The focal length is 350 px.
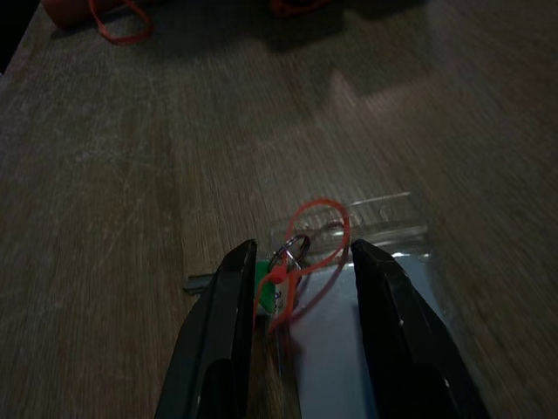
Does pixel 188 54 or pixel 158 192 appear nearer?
pixel 158 192

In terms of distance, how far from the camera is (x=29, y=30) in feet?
1.129

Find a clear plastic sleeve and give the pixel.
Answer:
[384, 229]

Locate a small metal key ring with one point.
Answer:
(292, 250)

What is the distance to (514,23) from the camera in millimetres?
214

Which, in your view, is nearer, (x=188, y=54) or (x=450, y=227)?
(x=450, y=227)

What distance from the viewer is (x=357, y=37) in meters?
0.236

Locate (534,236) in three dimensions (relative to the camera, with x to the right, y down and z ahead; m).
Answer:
(0.096, 0.009, 0.129)

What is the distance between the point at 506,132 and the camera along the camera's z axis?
0.162 meters

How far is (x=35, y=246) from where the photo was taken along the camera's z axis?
17.5cm

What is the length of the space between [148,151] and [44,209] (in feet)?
0.209

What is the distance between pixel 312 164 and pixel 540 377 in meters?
0.117

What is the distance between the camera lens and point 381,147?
171 millimetres

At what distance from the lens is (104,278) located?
156mm

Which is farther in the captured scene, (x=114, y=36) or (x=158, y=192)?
(x=114, y=36)

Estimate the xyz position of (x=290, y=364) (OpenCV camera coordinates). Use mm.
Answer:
(4, 50, 115)

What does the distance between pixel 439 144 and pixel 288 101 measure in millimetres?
89

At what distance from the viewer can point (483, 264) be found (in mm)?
127

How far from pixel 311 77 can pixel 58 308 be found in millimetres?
184
